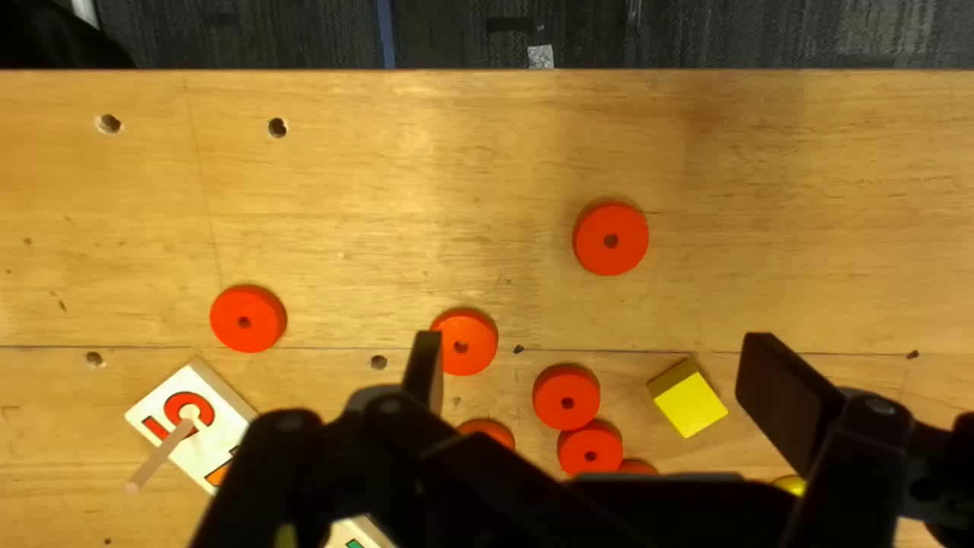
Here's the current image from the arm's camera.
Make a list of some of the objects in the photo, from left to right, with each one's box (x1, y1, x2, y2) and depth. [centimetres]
- red wooden disc: [210, 285, 286, 353]; 29.2 cm
- red wooden disc: [431, 309, 498, 376]; 29.0 cm
- red wooden disc: [533, 364, 600, 430]; 30.1 cm
- red wooden disc: [558, 420, 623, 476]; 31.2 cm
- red wooden disc: [573, 202, 649, 276]; 27.4 cm
- yellow wooden cube: [647, 357, 728, 438]; 29.3 cm

